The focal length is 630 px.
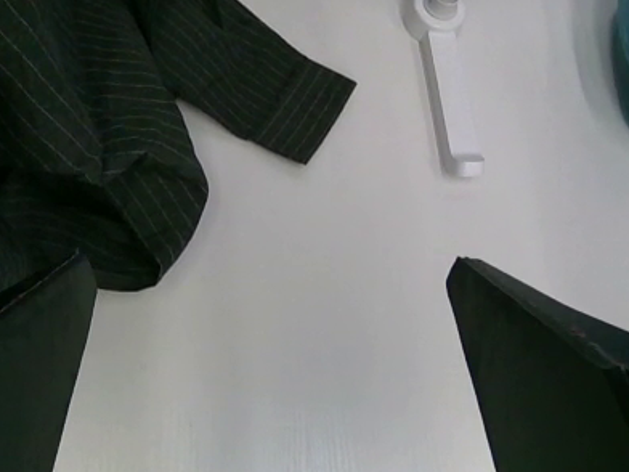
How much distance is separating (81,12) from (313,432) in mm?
360

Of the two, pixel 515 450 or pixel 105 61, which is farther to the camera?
pixel 105 61

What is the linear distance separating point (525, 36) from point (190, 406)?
50.9 cm

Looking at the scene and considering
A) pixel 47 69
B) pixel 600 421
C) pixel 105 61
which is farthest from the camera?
pixel 105 61

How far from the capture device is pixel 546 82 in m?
0.653

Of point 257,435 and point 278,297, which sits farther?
point 278,297

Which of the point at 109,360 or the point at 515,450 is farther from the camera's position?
the point at 109,360

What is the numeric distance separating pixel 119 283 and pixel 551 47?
514 mm

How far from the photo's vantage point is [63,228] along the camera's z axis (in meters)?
0.449

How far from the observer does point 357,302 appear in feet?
1.732

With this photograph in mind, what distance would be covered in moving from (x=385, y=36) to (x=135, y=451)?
1.476 ft

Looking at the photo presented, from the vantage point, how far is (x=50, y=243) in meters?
0.439

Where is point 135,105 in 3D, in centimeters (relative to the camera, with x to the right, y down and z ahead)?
(-12.6, -9.2, 42.8)

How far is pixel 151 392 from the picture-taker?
470 millimetres

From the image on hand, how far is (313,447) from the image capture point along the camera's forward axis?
1.582ft

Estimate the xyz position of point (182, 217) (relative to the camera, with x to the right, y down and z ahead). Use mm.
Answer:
(-98, -14, 460)

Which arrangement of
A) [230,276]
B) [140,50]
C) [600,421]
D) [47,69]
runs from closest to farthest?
[600,421], [47,69], [140,50], [230,276]

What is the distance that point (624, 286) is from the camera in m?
0.585

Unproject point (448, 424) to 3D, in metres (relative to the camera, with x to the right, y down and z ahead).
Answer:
(0.105, 0.148, 0.509)

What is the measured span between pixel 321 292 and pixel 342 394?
8.2 cm

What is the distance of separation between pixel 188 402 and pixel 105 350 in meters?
0.074

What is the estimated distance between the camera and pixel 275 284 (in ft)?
1.700

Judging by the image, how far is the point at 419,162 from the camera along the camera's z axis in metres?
0.588
